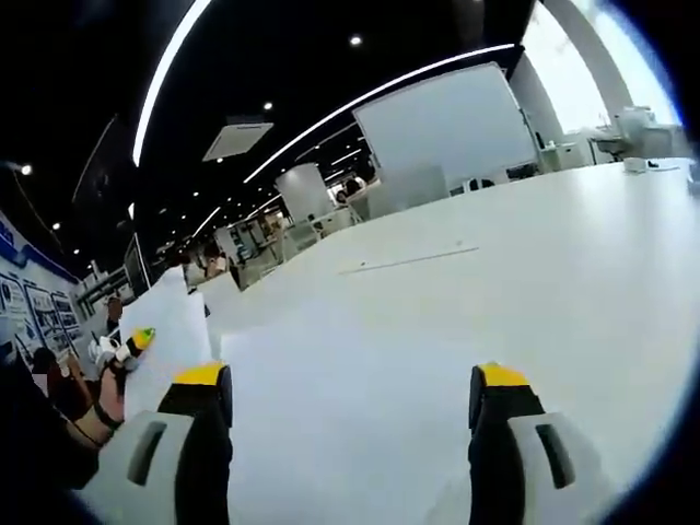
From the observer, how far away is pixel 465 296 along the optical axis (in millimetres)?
225

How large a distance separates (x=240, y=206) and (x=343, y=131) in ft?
10.551

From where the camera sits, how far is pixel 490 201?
1.796 ft

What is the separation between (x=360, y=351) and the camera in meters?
0.218

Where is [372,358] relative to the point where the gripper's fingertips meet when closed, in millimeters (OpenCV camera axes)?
(9, 30, 73)

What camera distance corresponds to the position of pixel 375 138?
110.9 centimetres

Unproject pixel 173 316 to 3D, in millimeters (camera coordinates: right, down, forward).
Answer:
(-295, 85, 294)

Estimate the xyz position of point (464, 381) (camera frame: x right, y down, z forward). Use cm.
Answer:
(7.9, 8.0, 13.2)

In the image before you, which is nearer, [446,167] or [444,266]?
[444,266]

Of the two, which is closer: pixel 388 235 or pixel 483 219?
pixel 483 219

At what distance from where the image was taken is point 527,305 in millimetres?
162

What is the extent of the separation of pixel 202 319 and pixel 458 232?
49.6cm

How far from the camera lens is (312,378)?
0.663 feet

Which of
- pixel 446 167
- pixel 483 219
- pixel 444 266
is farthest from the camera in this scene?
pixel 446 167

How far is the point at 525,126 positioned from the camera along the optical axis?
76.6cm

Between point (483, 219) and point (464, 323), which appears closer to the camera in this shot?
point (464, 323)

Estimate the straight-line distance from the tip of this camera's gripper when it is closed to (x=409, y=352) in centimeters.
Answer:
7.6

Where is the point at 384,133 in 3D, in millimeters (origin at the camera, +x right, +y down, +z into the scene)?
(182, -706, 1082)

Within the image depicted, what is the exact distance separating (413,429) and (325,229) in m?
3.838

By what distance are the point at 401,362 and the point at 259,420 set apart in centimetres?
13.9

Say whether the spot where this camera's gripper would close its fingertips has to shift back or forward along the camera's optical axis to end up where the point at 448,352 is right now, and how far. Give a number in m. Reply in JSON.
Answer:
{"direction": "forward", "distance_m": 0.038}

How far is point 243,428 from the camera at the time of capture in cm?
15.5

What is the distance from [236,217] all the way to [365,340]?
18.255ft

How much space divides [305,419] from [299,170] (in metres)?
6.464

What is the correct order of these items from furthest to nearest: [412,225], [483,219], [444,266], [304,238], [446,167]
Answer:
[304,238], [446,167], [412,225], [483,219], [444,266]

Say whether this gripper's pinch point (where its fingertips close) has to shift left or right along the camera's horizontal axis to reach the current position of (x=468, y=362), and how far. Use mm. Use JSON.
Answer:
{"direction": "right", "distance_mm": 77}

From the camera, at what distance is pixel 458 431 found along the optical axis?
98 millimetres
